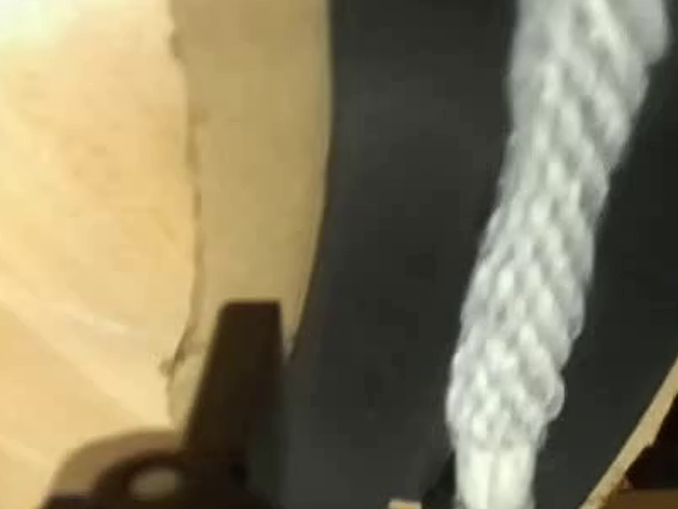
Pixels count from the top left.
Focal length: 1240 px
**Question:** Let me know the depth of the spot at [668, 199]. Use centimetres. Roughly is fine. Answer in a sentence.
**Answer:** The range from the camera to the spot at [668, 199] is 18 centimetres.

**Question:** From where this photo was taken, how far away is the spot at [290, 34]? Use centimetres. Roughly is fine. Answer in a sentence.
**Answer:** The estimated depth of the spot at [290, 34] from the camera is 19 centimetres.

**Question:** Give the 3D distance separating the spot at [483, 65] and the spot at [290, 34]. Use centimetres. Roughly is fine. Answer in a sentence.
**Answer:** As the crow flies, the spot at [483, 65] to the spot at [290, 34] is 3 centimetres.

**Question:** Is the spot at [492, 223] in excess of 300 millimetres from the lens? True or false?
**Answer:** False

